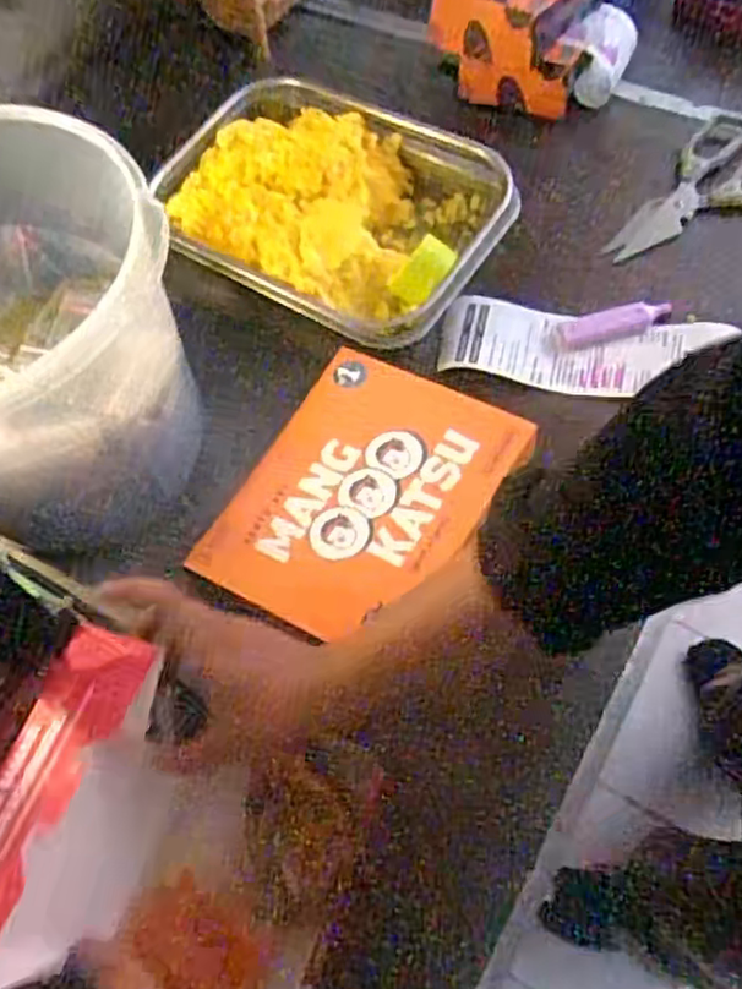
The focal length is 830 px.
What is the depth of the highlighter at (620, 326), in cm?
69.4
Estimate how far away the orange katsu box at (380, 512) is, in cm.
60.3
